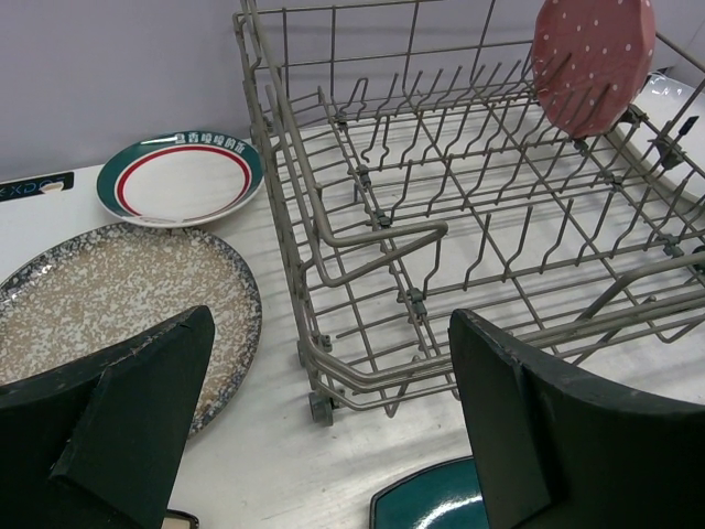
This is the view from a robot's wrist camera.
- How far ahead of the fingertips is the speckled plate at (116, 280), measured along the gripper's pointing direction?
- Something like 7.8 inches.
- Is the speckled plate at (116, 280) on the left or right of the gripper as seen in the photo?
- Confirmed: left.
